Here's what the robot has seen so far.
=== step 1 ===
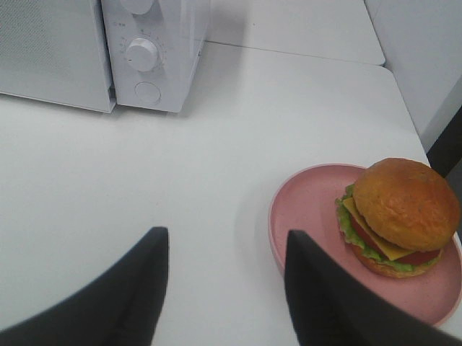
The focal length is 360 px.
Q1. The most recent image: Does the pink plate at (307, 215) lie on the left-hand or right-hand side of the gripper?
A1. Right.

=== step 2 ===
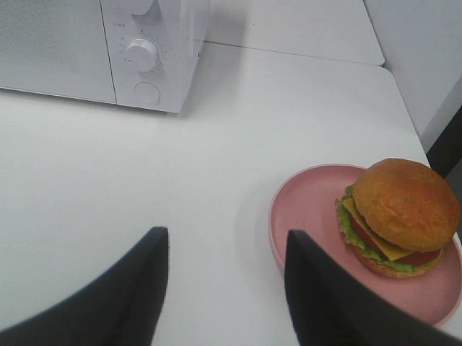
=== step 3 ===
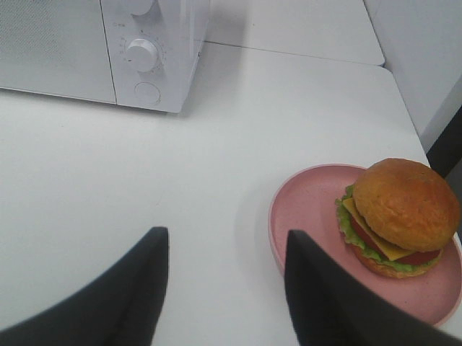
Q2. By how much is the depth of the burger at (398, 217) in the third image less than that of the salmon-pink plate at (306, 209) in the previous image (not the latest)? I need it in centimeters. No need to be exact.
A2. 8 cm.

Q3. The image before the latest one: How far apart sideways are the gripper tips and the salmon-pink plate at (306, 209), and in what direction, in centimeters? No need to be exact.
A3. Right by 9 cm.

